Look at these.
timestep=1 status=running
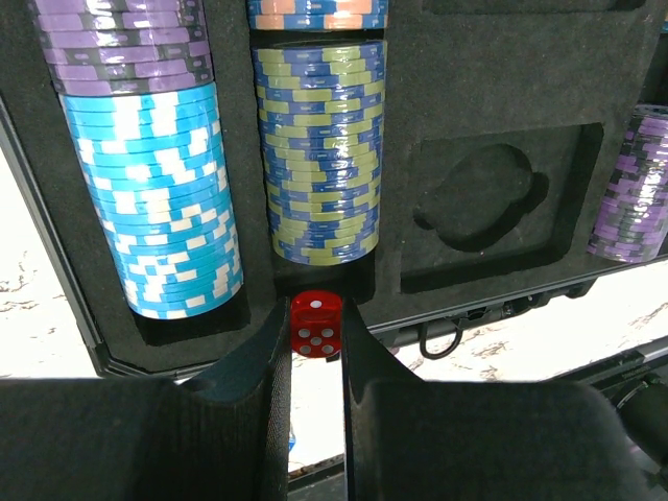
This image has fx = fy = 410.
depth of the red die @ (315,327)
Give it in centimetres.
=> 13.6 cm
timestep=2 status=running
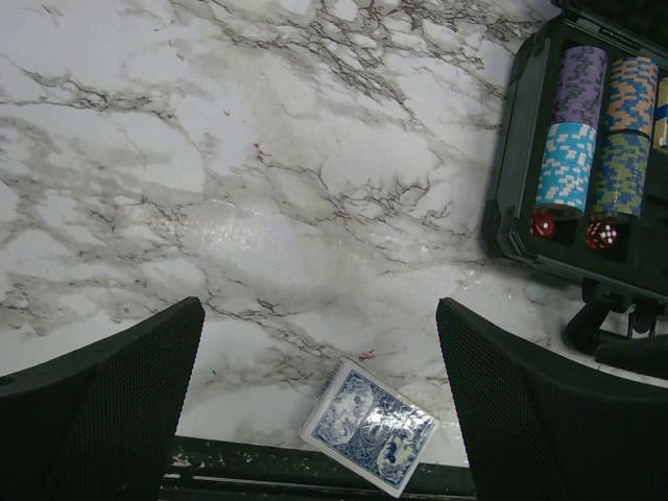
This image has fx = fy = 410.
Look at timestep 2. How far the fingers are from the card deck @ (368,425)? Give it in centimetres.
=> 18.7 cm
